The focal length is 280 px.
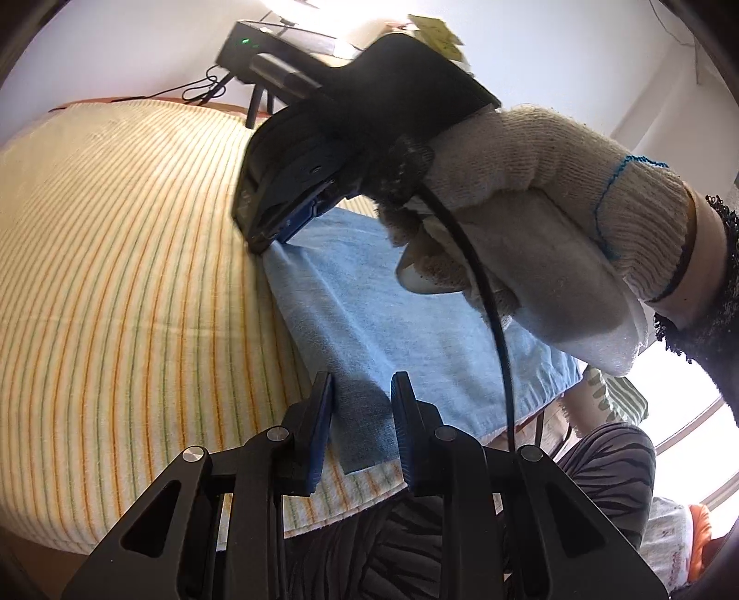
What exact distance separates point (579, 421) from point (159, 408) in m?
0.88

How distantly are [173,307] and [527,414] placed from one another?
0.32 metres

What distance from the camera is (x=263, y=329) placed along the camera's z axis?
16.7 centimetres

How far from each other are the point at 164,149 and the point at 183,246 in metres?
0.18

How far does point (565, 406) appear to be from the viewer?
25.08 inches

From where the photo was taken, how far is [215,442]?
0.362ft

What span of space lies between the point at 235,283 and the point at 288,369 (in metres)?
0.07

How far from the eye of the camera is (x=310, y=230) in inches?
9.58

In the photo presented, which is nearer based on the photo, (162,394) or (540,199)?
(540,199)

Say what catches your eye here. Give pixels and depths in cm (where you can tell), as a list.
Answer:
- white knit glove (531, 194): 7.5 cm
- striped tablecloth (116, 277)
- light-blue pants (370, 305)

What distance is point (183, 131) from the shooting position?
0.28 metres

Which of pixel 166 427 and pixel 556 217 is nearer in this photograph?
pixel 556 217

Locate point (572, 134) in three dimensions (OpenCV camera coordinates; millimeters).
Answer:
(59, -49, 55)

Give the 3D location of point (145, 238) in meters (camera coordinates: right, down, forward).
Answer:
(-0.156, -0.047, 0.153)

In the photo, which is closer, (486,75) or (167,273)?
(167,273)

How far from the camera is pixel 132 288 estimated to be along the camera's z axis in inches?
5.07

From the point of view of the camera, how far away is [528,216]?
0.256ft

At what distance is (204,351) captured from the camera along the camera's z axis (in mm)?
136
